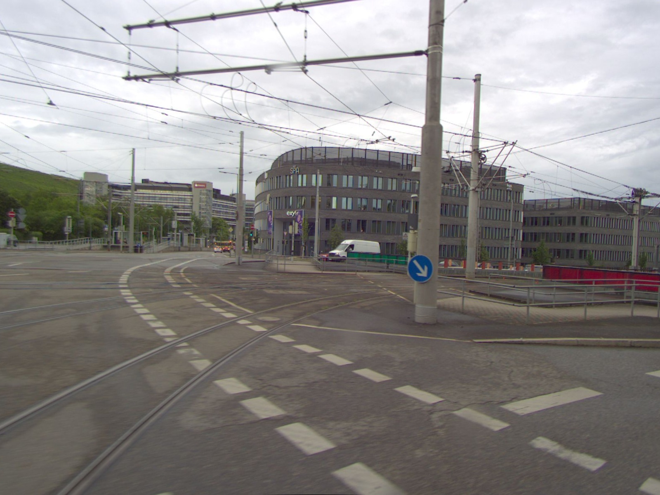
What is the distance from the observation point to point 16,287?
23.6 feet

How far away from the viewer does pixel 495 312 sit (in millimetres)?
10697

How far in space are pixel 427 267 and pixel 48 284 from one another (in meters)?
7.76

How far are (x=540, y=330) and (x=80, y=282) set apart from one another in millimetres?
9348

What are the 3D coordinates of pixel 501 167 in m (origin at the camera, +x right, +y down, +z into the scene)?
(9.85, -4.44, 23.74)

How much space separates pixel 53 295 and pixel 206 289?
3.53 m

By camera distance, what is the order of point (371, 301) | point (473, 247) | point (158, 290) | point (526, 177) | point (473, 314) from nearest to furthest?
point (158, 290)
point (473, 314)
point (371, 301)
point (526, 177)
point (473, 247)

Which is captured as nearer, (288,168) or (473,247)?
(473,247)

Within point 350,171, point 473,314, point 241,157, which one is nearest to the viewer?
point 473,314

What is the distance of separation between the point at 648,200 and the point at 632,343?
3240 cm

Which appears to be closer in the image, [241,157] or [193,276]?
[193,276]

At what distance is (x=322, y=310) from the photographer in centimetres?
815

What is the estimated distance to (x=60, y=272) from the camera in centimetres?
1077

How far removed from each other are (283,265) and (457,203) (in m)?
57.8

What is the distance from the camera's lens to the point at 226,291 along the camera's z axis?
32.7 feet

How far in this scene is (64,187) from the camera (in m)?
41.2

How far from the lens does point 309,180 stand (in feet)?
230

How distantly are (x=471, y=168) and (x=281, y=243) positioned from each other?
5363cm

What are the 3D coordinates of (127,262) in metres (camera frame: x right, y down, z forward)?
(-8.44, 0.62, 16.66)

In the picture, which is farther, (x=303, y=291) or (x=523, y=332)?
(x=303, y=291)

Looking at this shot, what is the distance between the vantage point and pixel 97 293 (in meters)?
7.37

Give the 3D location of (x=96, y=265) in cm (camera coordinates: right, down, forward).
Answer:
(-830, 60, 1416)

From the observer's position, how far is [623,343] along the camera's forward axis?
709cm
